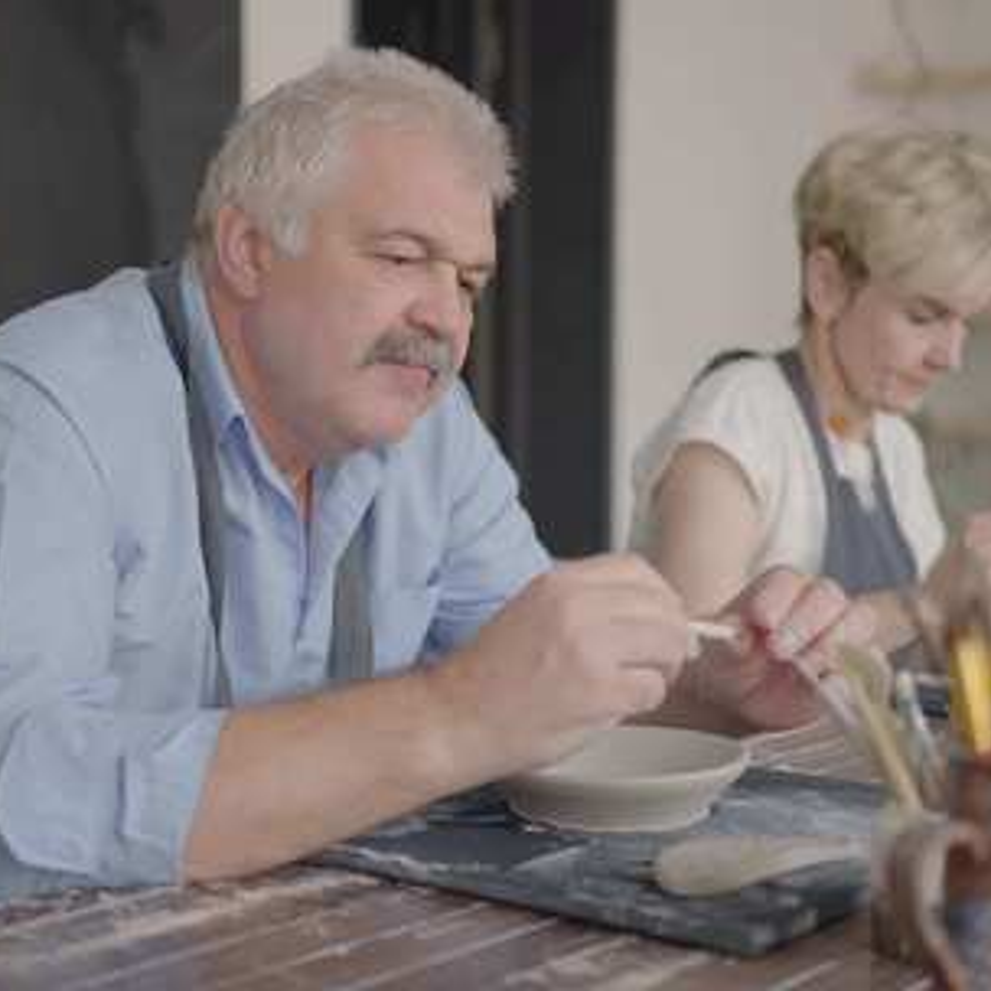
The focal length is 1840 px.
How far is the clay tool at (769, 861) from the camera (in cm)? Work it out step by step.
Opposite edges: (651, 868), (866, 855)
Physical size across the view ≈ 12.7 cm
Size in the image = √((866 - 651)² + (868 - 855)²) = 215 px
Distance from the camera = focal length × physical size / size in the image = 1840 × 12.7 / 215 = 108.7 cm
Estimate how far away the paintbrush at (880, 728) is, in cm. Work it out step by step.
Opposite edges: (853, 646), (902, 810)
Physical size across the view ≈ 8.5 cm
Size in the image = √((902 - 853)² + (810 - 646)²) = 171 px
Distance from the camera = focal length × physical size / size in the image = 1840 × 8.5 / 171 = 91.5 cm
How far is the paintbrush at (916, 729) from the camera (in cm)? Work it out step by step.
Opposite edges: (900, 670), (939, 802)
Physical size across the view ≈ 6.8 cm
Size in the image = √((939 - 900)² + (802 - 670)²) = 138 px
Distance from the camera = focal length × physical size / size in the image = 1840 × 6.8 / 138 = 90.7 cm
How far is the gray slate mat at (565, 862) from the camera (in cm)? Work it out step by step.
Opposite edges: (357, 837), (857, 912)
Physical size across the view ≈ 31.4 cm
Size in the image = √((857 - 357)² + (912 - 837)²) = 506 px
Distance from the camera = focal length × physical size / size in the image = 1840 × 31.4 / 506 = 114.2 cm
